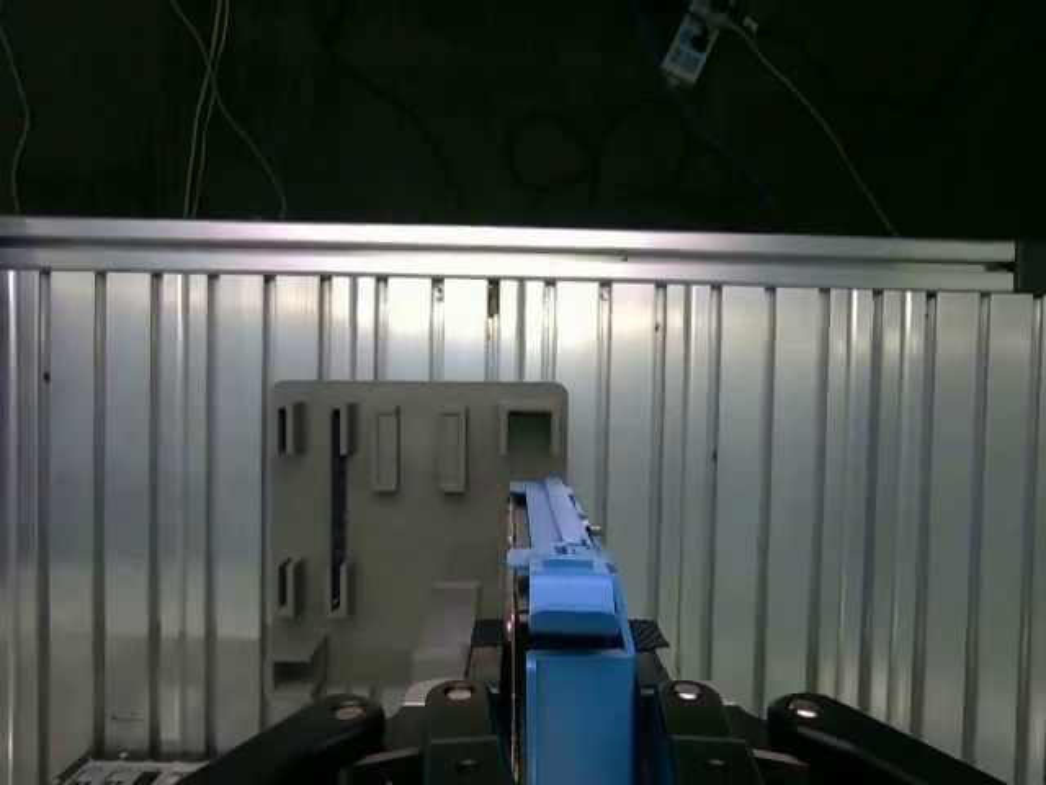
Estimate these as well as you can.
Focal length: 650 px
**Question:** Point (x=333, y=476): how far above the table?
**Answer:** Its height is 1.3in.

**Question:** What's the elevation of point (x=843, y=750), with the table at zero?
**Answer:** It's 14.4in up.

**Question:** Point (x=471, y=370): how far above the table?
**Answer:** It's 0.0in up.

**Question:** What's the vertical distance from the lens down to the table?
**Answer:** The camera is at 18.3in.

